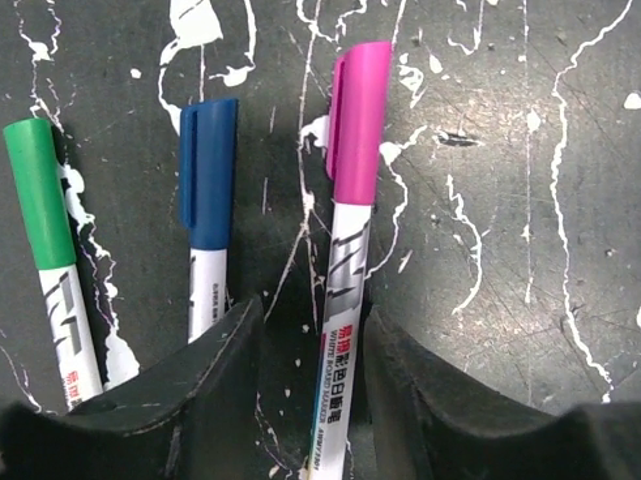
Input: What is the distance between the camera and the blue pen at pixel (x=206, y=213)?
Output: about 13.8cm
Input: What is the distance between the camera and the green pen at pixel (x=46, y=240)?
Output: about 14.3cm
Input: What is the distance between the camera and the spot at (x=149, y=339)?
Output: about 15.7cm
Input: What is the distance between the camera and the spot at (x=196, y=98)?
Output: about 14.4cm
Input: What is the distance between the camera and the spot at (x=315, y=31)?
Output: about 13.9cm
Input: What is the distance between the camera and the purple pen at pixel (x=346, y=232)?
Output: about 13.9cm
